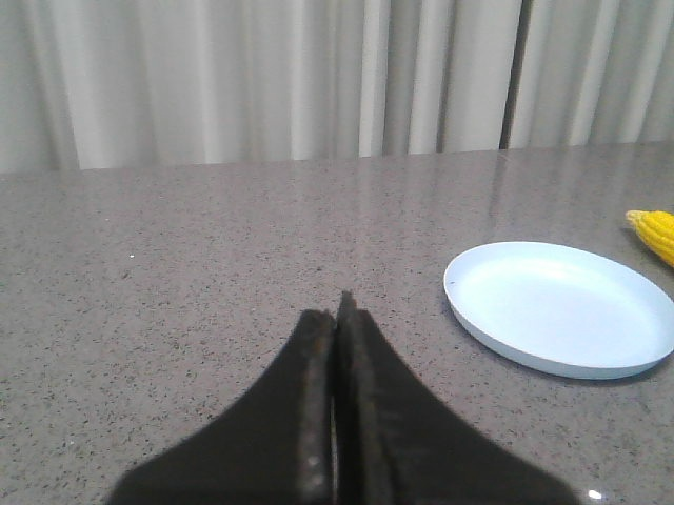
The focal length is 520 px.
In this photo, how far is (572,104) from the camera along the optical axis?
0.875m

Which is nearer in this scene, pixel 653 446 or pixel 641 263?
pixel 653 446

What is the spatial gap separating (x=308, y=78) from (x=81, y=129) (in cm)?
32.6

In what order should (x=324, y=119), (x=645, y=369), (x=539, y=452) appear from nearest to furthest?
(x=539, y=452), (x=645, y=369), (x=324, y=119)

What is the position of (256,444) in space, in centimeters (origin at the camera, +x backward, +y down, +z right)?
(-6.6, 2.7, -1.0)

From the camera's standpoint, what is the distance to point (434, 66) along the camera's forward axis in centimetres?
79.1

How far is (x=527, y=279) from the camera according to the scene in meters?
0.485

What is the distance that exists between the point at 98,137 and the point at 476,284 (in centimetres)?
55.6

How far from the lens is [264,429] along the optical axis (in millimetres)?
70

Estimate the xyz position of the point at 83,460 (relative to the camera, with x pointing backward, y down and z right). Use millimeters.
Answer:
(-303, 135, -148)

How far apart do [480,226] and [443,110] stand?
32.2cm

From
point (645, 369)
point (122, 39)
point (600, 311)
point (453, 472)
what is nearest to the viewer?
point (453, 472)

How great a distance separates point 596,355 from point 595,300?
78mm

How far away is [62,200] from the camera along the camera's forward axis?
648 mm

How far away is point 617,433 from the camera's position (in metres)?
0.324

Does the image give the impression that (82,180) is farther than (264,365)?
Yes

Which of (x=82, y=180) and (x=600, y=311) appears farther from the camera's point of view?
(x=82, y=180)

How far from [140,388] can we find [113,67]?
506 mm

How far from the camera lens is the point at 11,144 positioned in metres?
0.719

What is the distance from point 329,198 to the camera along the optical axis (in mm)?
664

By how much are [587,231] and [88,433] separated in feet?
1.714

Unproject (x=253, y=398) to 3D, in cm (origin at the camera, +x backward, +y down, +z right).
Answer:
(-7.9, 2.6, -1.3)

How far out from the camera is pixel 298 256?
0.526 m
